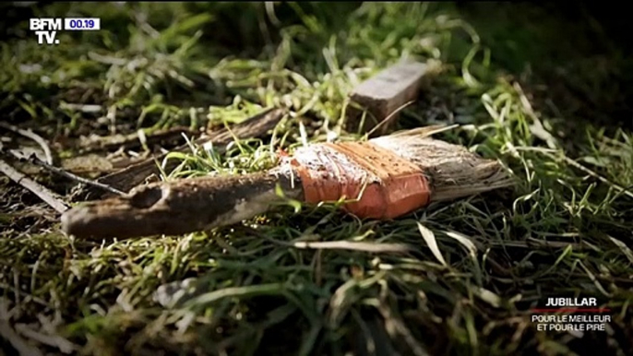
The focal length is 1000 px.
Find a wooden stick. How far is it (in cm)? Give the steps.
Pixel: (294, 185)
Edge pixels: (62, 222), (497, 163)
Size in the image = √((497 - 62)² + (222 - 163)²) = 439 px
Physical size ≈ 25.6 cm
Distance from the camera = focal length · physical size / size in the image = 1000 · 25.6 / 439 = 58.3 cm
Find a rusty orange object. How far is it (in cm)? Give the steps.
Pixel: (362, 179)
Edge pixels: (290, 160), (430, 194)
Size in the image = √((430 - 290)² + (194 - 160)²) = 144 px
Physical size ≈ 8.8 cm
Distance from the camera = focal length · physical size / size in the image = 1000 · 8.8 / 144 = 61.1 cm
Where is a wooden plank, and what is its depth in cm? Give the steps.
Pixel: (384, 96)
Edge pixels: (347, 129), (422, 63)
Size in the image = √((422 - 347)² + (129 - 63)²) = 100 px
Physical size ≈ 7.4 cm
Distance from the camera = focal length · physical size / size in the image = 1000 · 7.4 / 100 = 74.0 cm
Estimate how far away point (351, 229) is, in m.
0.590
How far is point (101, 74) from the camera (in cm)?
80.4
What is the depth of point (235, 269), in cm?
56.1
